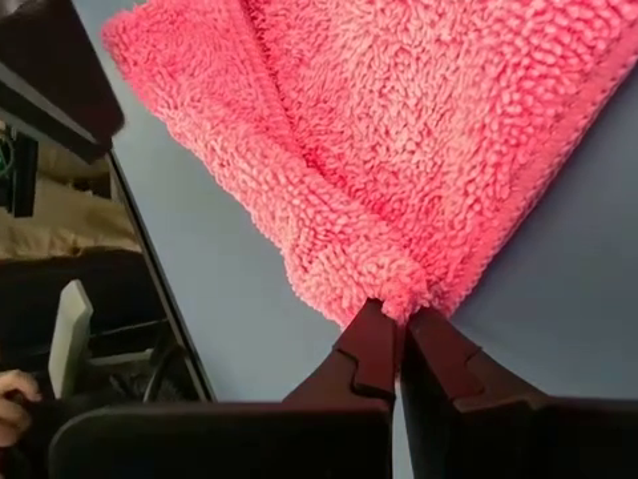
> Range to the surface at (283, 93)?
15.0cm.
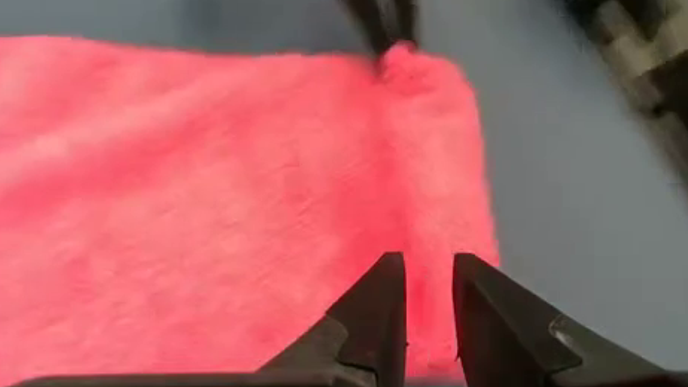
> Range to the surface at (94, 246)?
18.0cm.
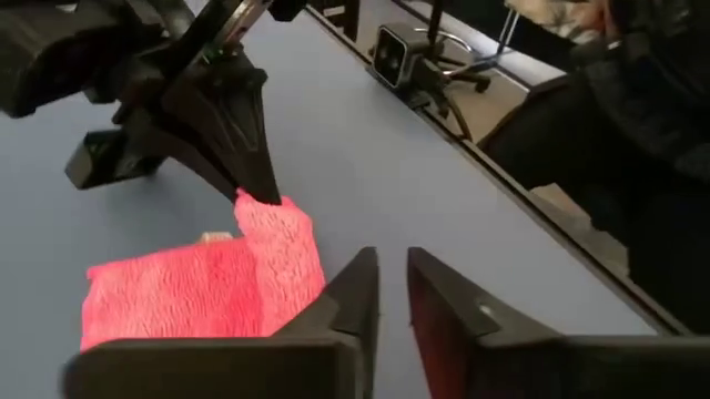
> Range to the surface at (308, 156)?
29.9cm.
